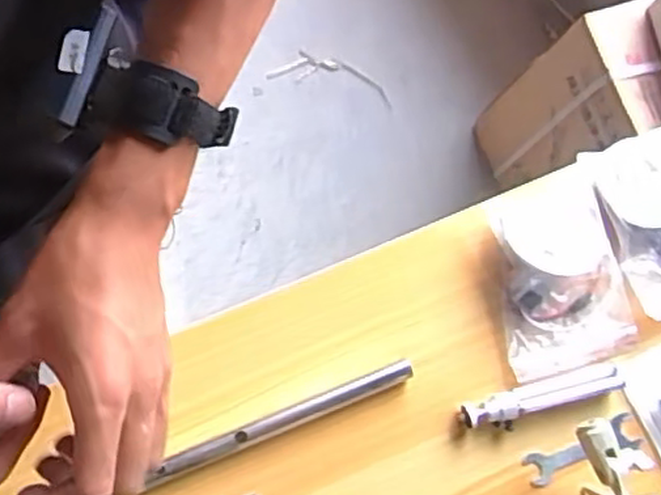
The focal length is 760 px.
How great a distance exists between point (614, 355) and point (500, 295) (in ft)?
0.337

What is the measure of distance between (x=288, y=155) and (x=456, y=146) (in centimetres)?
30.9

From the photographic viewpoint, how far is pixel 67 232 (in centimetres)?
34.6

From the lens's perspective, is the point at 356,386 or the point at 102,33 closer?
the point at 102,33

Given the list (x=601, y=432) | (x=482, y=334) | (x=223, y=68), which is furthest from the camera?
(x=482, y=334)

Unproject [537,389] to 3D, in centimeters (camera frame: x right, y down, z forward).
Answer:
(16.7, 11.6, 67.4)

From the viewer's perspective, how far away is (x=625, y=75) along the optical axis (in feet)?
3.498

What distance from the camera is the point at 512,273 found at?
68.5 cm

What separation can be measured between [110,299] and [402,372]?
0.339 m

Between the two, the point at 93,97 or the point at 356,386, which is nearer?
the point at 93,97

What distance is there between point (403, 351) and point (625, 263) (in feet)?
0.679

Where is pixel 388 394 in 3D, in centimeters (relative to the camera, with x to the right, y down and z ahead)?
(4.5, 12.3, 67.0)

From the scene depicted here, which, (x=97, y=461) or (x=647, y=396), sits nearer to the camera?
(x=97, y=461)

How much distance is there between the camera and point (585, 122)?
3.676ft

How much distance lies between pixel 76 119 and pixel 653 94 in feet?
2.916

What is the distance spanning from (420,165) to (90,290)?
3.680ft

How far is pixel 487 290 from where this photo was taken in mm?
707

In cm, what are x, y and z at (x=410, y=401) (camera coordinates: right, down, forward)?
(6.3, 12.8, 66.9)

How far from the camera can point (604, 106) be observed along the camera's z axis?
1072mm

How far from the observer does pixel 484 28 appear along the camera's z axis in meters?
1.472

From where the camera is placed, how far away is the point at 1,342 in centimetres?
34.0

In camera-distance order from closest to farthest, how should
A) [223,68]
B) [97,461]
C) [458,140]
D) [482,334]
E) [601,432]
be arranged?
[97,461] < [223,68] < [601,432] < [482,334] < [458,140]

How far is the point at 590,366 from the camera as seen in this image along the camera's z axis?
68.7 centimetres
